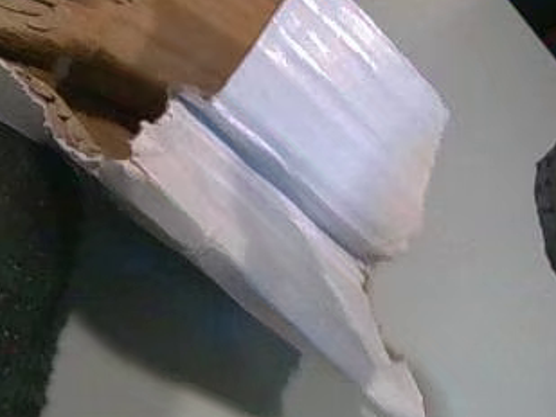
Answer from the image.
Is it pixel x=313, y=288 or pixel x=22, y=299 that's farther from the camera?
Pixel x=313, y=288.
Pixel x=303, y=299 — depth in m?
0.111 m.
Need depth of pixel x=322, y=261 from the camera. I need it in m.
0.120 m.
Which is the far one, pixel x=317, y=69 or pixel x=143, y=399?
Pixel x=317, y=69.
Find the depth of pixel x=128, y=342. I need it in m.
0.112 m.
Any idea how far pixel x=322, y=261 is from pixel x=22, y=299 in m?
0.056 m.
